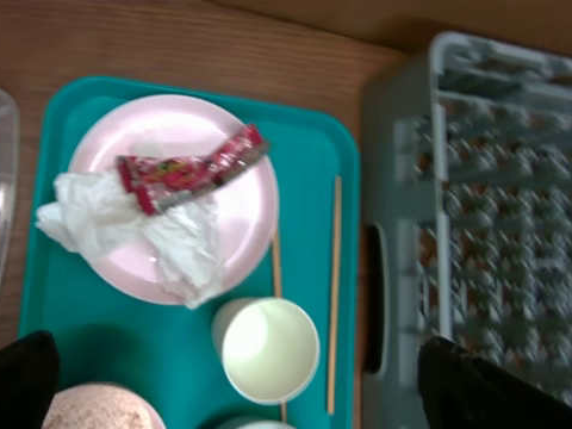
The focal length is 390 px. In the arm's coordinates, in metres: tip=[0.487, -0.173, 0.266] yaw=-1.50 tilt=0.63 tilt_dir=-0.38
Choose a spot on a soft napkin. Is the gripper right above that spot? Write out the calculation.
Soft napkin: pixel (94, 219)
Where the gripper would land: (148, 282)
Gap right in the image ≈ -0.046 m
Gap up in the image ≈ 0.051 m
Image right, in the arm's axes = (cos(yaw), sin(yaw)) = (cos(-1.50), sin(-1.50)) = (0.071, -0.997)
Image up, in the arm's axes = (-sin(yaw), cos(yaw)) = (0.997, 0.071)
Move = gap right × image right + gap up × image up = -0.046 × (0.071, -0.997) + 0.051 × (0.997, 0.071) = (0.048, 0.049) m
Goal = tip + move = (0.487, -0.173) + (0.048, 0.049) = (0.535, -0.124) m
Distance to move = √(0.048² + 0.049²) = 0.069 m
Lined up (within 0.02 m)? 0.069 ≥ 0.02, so no
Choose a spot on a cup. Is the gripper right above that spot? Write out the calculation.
Cup: pixel (265, 329)
Where the gripper would land: (148, 282)
Gap right in the image ≈ 0.084 m
Gap up in the image ≈ -0.032 m
Image right, in the arm's axes = (cos(yaw), sin(yaw)) = (cos(-1.50), sin(-1.50)) = (0.071, -0.997)
Image up, in the arm's axes = (-sin(yaw), cos(yaw)) = (0.997, 0.071)
Move = gap right × image right + gap up × image up = 0.084 × (0.071, -0.997) + (-0.032) × (0.997, 0.071) = (-0.026, -0.086) m
Goal = tip + move = (0.487, -0.173) + (-0.026, -0.086) = (0.461, -0.259) m
Distance to move = √((-0.026)² + (-0.086)²) = 0.090 m
Lined up (within 0.02 m)? 0.090 ≥ 0.02, so no
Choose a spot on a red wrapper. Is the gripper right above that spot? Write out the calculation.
Red wrapper: pixel (166, 180)
Where the gripper would land: (148, 282)
Gap right in the image ≈ 0.008 m
Gap up in the image ≈ 0.085 m
Image right, in the arm's axes = (cos(yaw), sin(yaw)) = (cos(-1.50), sin(-1.50)) = (0.071, -0.997)
Image up, in the arm's axes = (-sin(yaw), cos(yaw)) = (0.997, 0.071)
Move = gap right × image right + gap up × image up = 0.008 × (0.071, -0.997) + 0.085 × (0.997, 0.071) = (0.085, -0.002) m
Goal = tip + move = (0.487, -0.173) + (0.085, -0.002) = (0.572, -0.175) m
Distance to move = √(0.085² + (-0.002)²) = 0.085 m
Lined up (within 0.02 m)? 0.085 ≥ 0.02, so no
